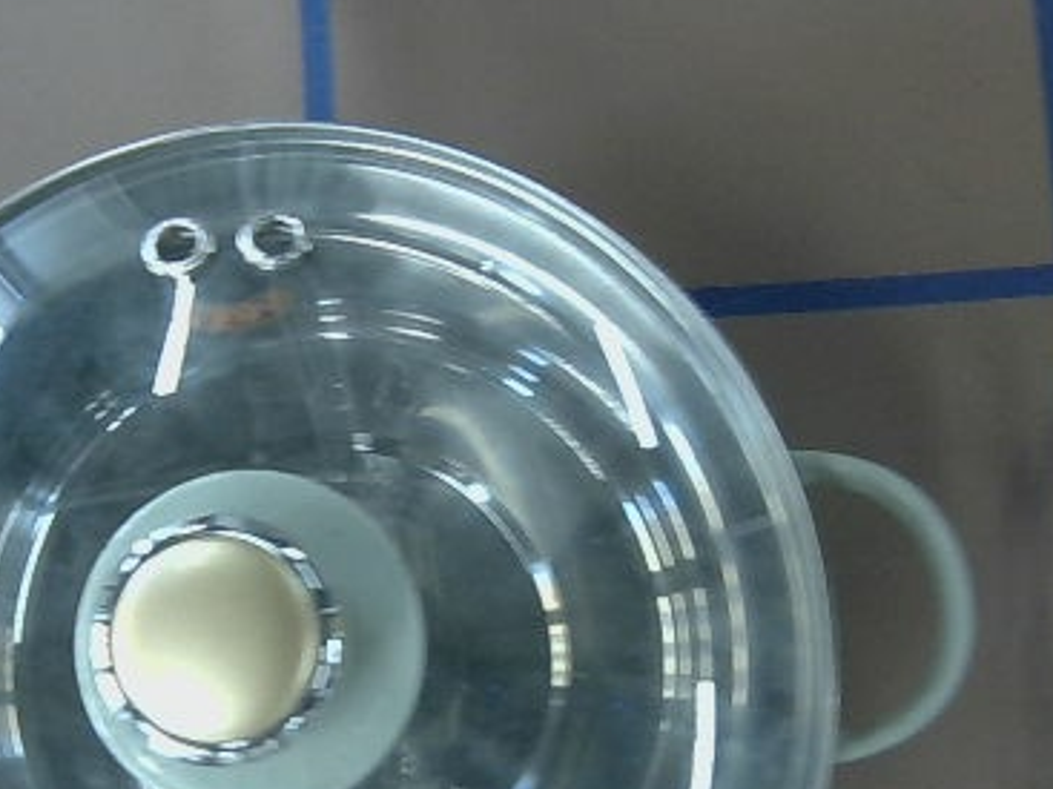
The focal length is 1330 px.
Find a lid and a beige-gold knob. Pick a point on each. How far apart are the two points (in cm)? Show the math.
Lid: at (296, 661), depth ≈ 23.1 cm
Beige-gold knob: at (213, 632), depth ≈ 23.1 cm
Difference in the image plane ≈ 1.5 cm
Depth difference = 23.1 − 23.1 = 0.0 cm
Straight-line distance = √(difference in the image plane² + depth difference²) = √(1.5² + 0.0²) = 1.5 cm
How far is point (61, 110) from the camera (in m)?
0.453
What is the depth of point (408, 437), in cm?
36.4
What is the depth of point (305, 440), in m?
0.366
